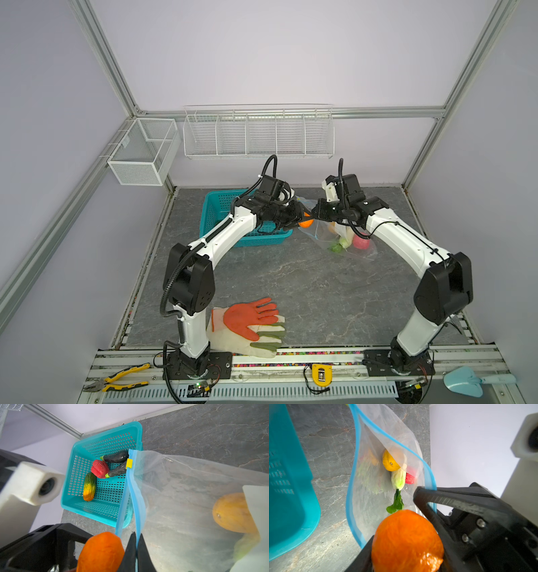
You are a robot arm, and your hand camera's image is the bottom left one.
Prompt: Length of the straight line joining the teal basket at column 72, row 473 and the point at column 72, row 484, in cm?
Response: approximately 4.5 centimeters

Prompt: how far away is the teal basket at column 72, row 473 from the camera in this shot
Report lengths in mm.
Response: approximately 421 millimeters

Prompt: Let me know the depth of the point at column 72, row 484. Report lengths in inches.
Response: approximately 16.6 inches

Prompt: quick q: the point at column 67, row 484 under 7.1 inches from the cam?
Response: no

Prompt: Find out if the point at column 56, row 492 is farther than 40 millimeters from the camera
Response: yes

